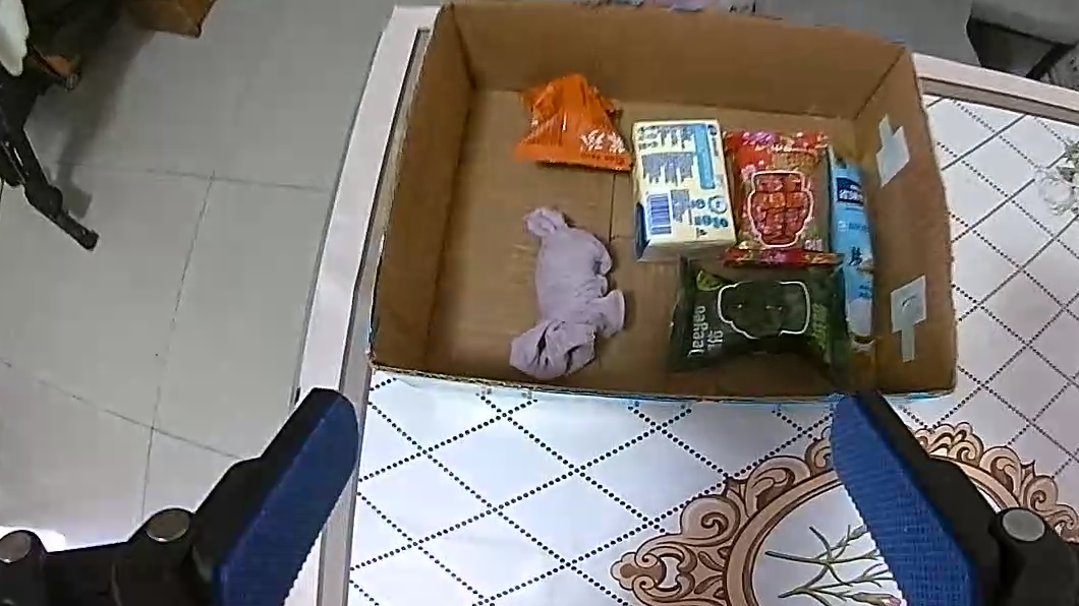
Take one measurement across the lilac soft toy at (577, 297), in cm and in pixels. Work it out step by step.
Actual size ~ 5.6 cm
Opposite edges: (536, 293), (623, 302)
Size in pixels = sqrt((623 - 536)**2 + (302 - 293)**2) = 87 px
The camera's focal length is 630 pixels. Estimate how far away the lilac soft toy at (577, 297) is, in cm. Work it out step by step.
Depth = focal length * actual size / size in pixels = 630 * 5.6 / 87 = 40.6 cm
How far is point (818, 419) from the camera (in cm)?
41.8
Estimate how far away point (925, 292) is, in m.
0.36
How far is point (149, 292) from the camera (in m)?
1.18
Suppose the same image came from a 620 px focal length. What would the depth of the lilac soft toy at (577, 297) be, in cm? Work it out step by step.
Depth = focal length * actual size / size in pixels = 620 * 5.6 / 87 = 39.9 cm
